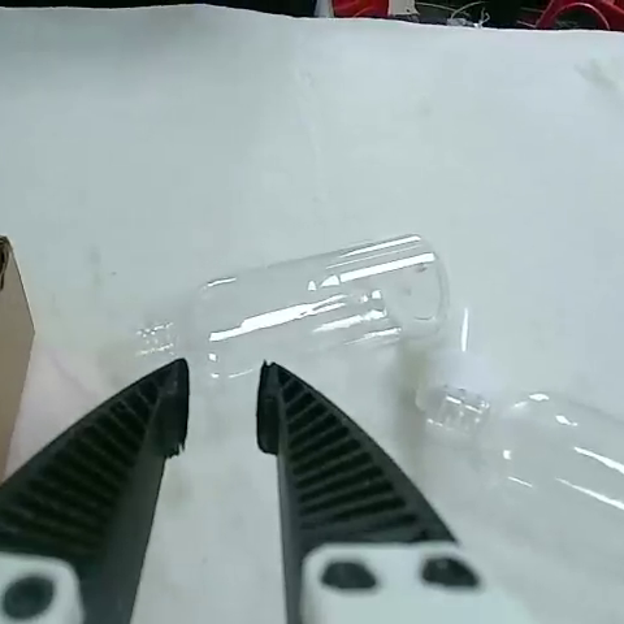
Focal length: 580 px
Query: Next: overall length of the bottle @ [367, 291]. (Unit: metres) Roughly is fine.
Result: 0.14 metres
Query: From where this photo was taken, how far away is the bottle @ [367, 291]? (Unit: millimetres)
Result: 248 millimetres
